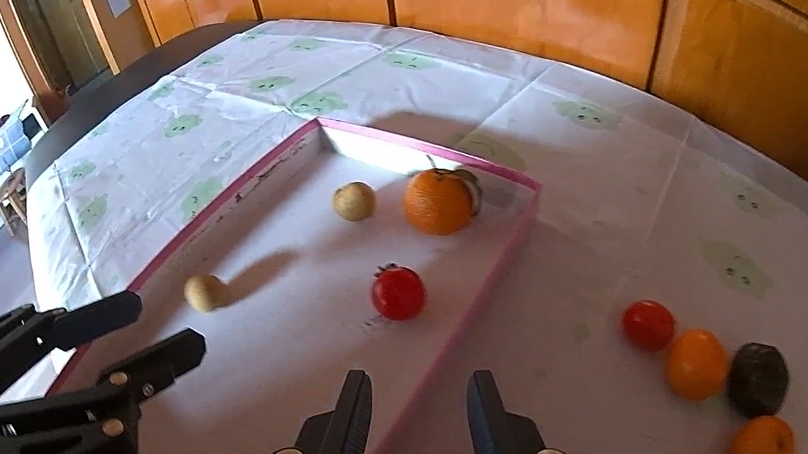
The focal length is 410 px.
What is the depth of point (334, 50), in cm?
46.5
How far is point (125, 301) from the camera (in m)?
0.173
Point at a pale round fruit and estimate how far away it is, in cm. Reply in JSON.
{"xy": [353, 201], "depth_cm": 24.8}
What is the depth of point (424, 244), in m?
0.249
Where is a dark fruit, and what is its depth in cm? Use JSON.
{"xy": [757, 380], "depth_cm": 16.1}
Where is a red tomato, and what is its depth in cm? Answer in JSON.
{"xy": [399, 294], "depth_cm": 20.4}
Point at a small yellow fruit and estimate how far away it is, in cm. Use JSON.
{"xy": [206, 292], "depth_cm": 22.4}
